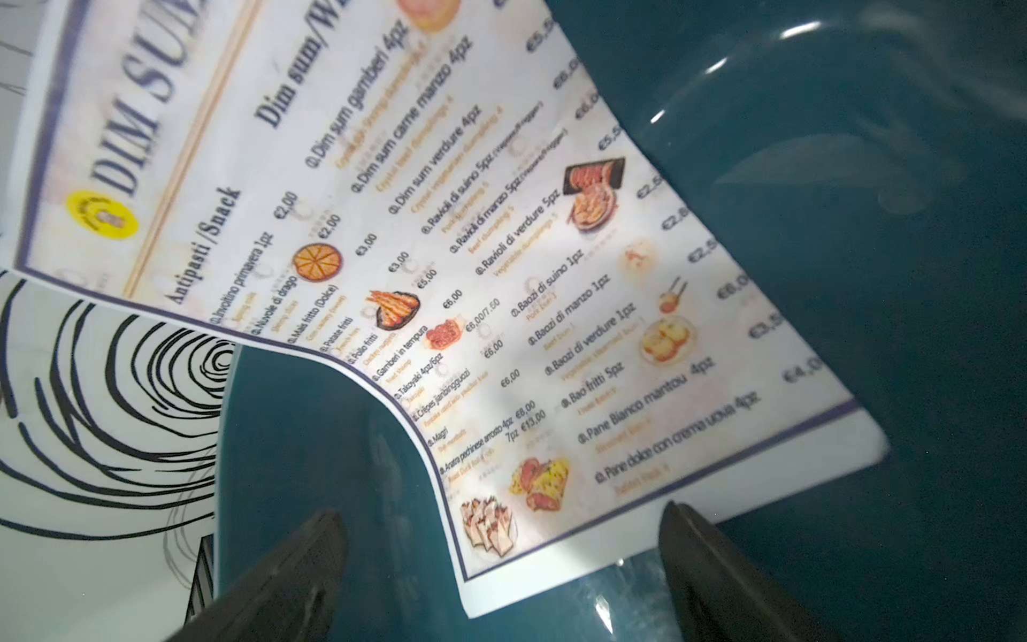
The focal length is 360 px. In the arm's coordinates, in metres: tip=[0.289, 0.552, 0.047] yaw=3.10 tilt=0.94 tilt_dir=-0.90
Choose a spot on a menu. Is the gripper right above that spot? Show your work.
Menu: at (499, 278)
Where the gripper would land: (562, 501)
Gap right in the image ≈ -0.017 m
Gap up in the image ≈ 0.069 m
Image right, in the arm's axes = (cos(yaw), sin(yaw)) = (cos(3.10), sin(3.10)) = (-0.999, 0.042)
Image up, in the arm's axes = (-sin(yaw), cos(yaw)) = (-0.042, -0.999)
Move = gap right × image right + gap up × image up = -0.017 × (-0.999, 0.042) + 0.069 × (-0.042, -0.999) = (0.014, -0.070) m
New position = tip + move = (0.289, 0.552) + (0.014, -0.070) = (0.303, 0.482) m
Length of the move = √(0.014² + (-0.070)²) = 0.071 m
Lined up (within 0.02 m)? 0.071 ≥ 0.02, so no
